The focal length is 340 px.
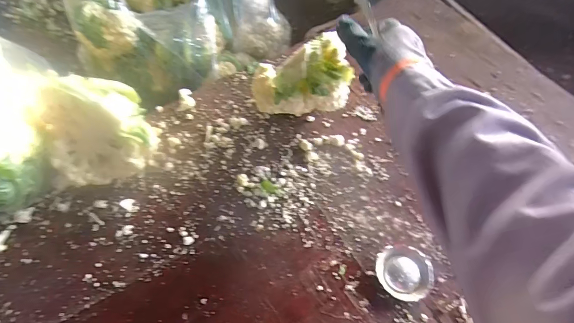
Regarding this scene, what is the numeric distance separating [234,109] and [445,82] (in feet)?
1.150

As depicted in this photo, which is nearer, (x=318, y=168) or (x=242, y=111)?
(x=318, y=168)

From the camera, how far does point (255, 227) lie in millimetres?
480

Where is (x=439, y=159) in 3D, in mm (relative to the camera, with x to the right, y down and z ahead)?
(137, -2, 311)

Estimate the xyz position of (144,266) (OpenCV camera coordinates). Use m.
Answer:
(-0.190, 0.140, 0.460)

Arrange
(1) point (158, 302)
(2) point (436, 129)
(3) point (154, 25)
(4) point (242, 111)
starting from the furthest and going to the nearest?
1. (3) point (154, 25)
2. (4) point (242, 111)
3. (1) point (158, 302)
4. (2) point (436, 129)

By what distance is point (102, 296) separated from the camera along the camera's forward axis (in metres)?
0.442

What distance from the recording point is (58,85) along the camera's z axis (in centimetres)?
43.4

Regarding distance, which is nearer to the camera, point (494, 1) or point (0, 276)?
point (0, 276)

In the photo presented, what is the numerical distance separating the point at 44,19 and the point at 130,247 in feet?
3.509

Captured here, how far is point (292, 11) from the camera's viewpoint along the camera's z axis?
44.53 inches

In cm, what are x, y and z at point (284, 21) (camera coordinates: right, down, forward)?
(-0.8, -36.8, 90.4)

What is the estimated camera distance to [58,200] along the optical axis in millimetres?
510

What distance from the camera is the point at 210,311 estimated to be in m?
0.429

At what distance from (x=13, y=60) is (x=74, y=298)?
0.382 m

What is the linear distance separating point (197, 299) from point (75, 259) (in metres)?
0.182

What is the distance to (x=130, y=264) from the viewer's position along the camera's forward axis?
1.516 ft

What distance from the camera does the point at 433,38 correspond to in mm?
671

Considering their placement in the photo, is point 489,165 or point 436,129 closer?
point 489,165

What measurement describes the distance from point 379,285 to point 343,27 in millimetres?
326

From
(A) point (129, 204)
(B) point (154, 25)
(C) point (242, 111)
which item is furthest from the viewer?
(B) point (154, 25)

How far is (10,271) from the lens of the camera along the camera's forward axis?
1.512 ft

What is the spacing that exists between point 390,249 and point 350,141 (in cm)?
17.7
